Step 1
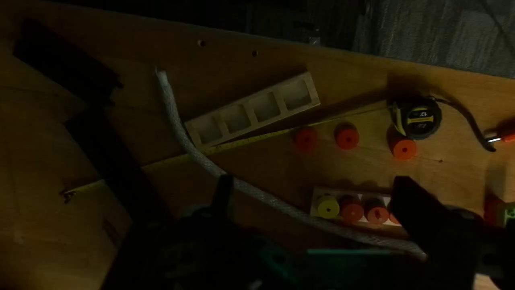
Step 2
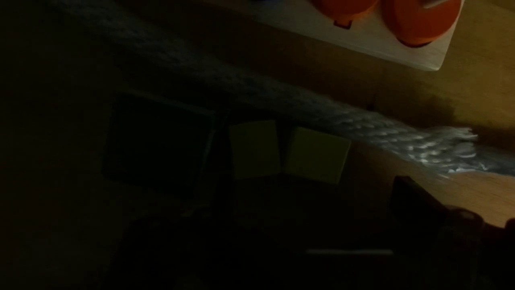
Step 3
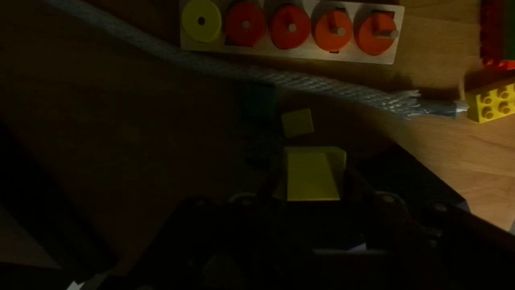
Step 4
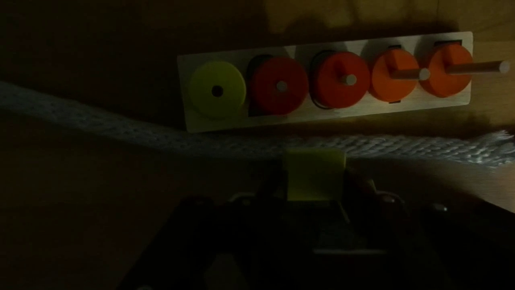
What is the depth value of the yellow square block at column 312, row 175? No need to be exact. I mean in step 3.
16 cm

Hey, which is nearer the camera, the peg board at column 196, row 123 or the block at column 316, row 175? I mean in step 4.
The block

